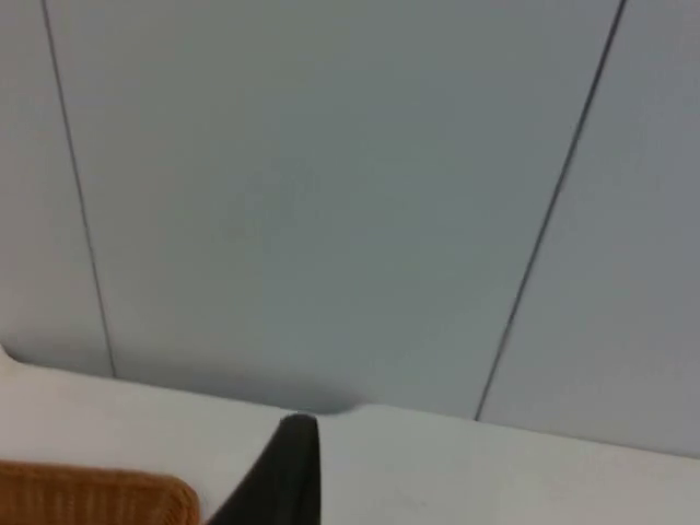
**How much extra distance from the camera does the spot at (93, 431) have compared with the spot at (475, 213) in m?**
0.122 meters

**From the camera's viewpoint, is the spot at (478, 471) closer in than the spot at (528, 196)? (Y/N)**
N

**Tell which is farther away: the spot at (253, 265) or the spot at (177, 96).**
the spot at (253, 265)

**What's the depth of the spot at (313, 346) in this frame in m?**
0.684 meters

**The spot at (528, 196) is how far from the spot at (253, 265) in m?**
0.256 meters

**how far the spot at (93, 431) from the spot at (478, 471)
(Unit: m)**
0.386 meters

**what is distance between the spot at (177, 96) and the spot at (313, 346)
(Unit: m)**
0.283 meters

